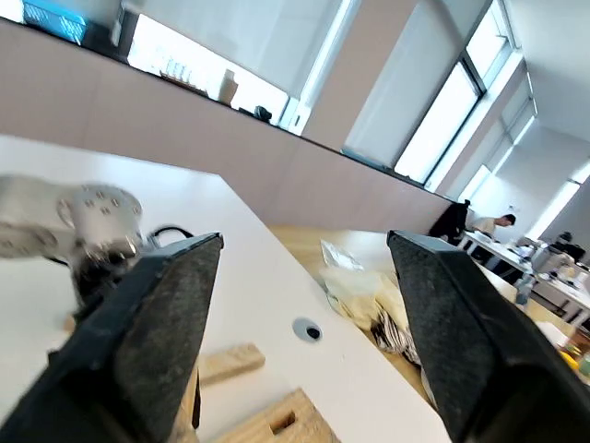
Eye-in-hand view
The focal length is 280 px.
the grey disc at <307, 329> observed depth:
56.7 cm
point <89, 200> to the grey disc at <307, 329> dist:
43.1 cm
larger camera distance point <89, 200> or point <455, 259>:
point <89, 200>
point <192, 302> z distance from camera:
7.9 cm
deeper of point <118, 378> and point <126, 212>:
point <126, 212>
point <162, 397> distance to camera:
6.8 cm
point <455, 259> / point <192, 302> distance:
7.0 cm
range to point <159, 334>:
6.6 cm
